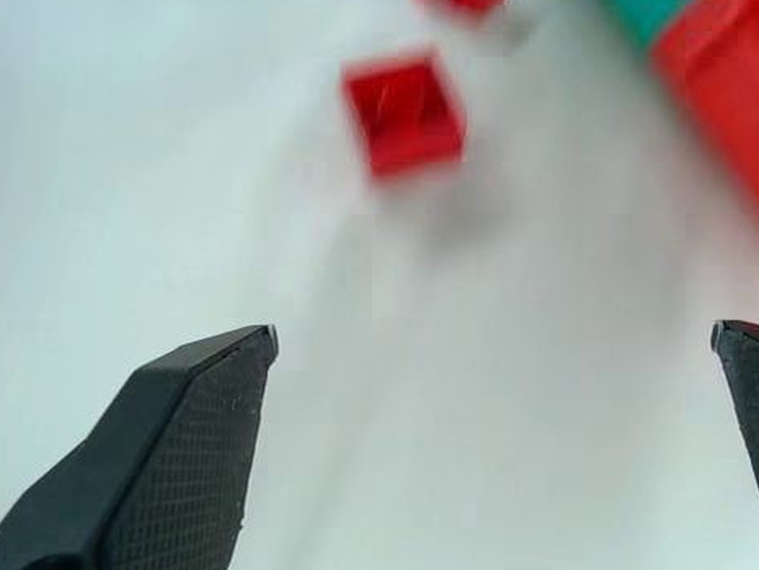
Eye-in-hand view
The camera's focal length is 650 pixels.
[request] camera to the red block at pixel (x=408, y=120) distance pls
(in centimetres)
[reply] 20.8 centimetres
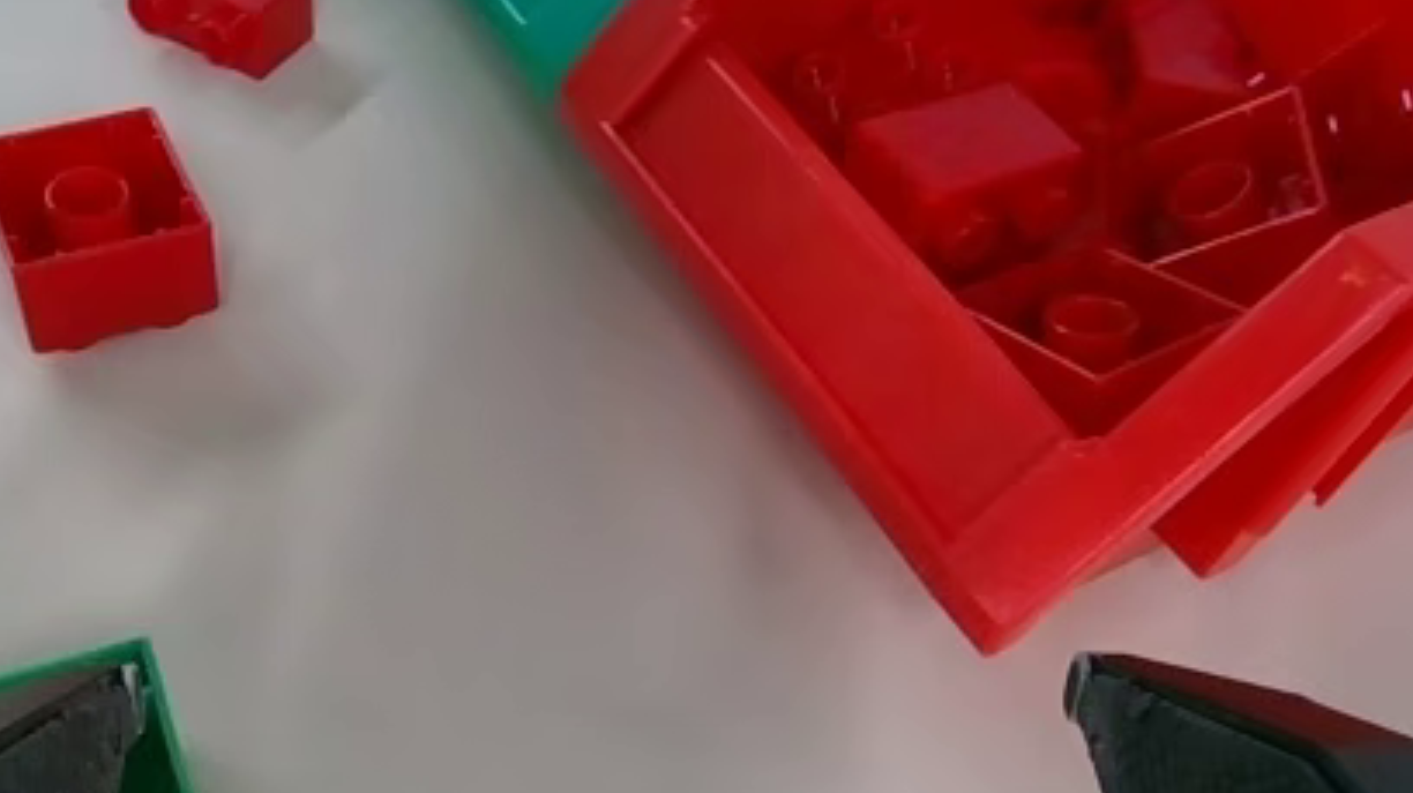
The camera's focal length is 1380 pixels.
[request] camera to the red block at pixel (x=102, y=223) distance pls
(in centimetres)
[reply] 22.1 centimetres
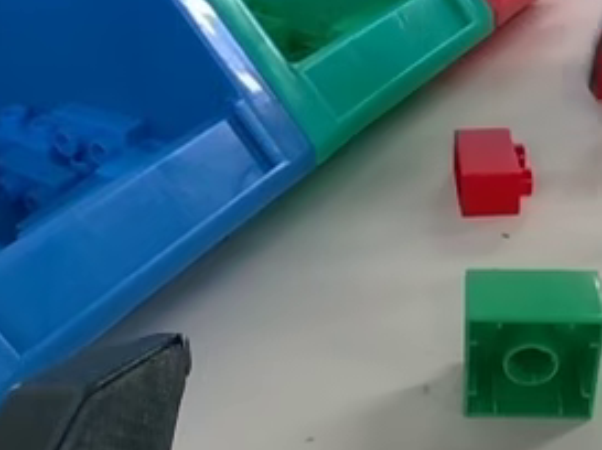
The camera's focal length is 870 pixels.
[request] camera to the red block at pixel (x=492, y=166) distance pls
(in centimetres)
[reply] 28.3 centimetres
